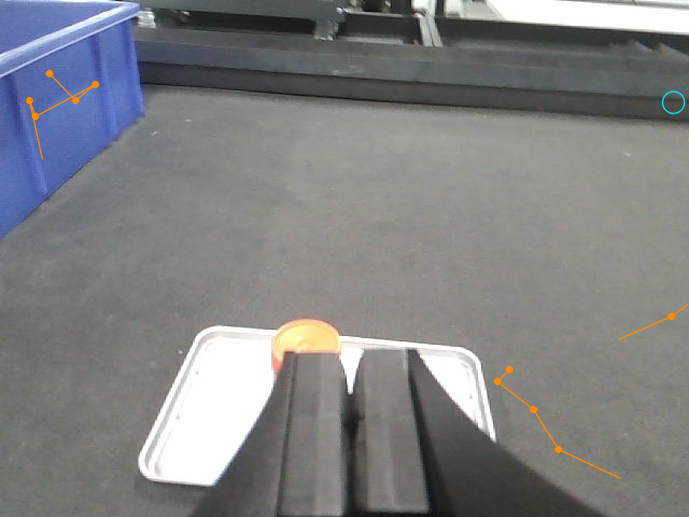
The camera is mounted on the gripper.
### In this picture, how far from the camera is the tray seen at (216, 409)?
38.0 cm or so.

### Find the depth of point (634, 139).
88.7 cm or so.

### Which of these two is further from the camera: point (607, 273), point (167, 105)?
It's point (167, 105).

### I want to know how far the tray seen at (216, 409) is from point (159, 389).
Best guess: 4.9 cm.

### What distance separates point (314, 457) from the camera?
It's roughly 7.9 cm from the lens.

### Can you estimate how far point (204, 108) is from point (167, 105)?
I'd say 6.5 cm.

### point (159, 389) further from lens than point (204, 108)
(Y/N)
N.

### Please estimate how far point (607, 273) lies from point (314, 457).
About 55.6 cm, straight-line.

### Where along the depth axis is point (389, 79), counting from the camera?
That's 96.7 cm.

